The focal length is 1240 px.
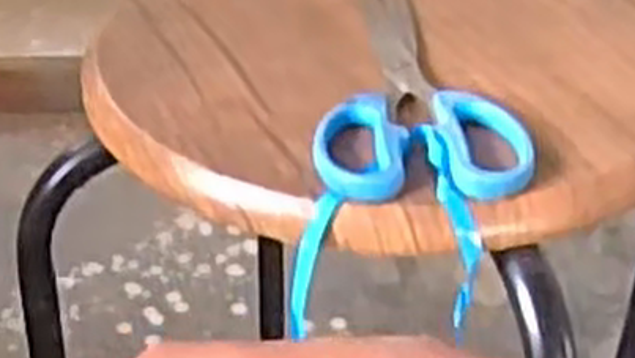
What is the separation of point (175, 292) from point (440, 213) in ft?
2.13

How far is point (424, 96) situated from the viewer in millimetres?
545

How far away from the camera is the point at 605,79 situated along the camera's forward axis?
57.1 cm

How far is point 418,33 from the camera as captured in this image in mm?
605

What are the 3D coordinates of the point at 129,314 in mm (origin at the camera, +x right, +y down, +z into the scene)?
(-167, 121, 1094)

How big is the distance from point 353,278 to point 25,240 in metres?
0.59

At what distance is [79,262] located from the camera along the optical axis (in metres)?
1.13

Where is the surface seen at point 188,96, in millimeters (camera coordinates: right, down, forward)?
(-59, -37, 561)

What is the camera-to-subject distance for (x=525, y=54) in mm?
590

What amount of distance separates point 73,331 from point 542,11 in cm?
60.3

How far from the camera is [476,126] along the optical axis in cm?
52.8

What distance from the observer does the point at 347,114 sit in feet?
1.75

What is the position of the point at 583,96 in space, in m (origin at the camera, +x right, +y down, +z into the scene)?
(0.115, -0.036, 0.559)

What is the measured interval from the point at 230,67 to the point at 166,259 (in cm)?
58.4

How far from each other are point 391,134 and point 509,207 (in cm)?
5.5

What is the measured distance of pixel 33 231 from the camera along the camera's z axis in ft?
1.94

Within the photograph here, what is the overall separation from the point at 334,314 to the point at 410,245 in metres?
0.66

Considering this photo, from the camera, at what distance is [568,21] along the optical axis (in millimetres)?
621

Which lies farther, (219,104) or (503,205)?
(219,104)
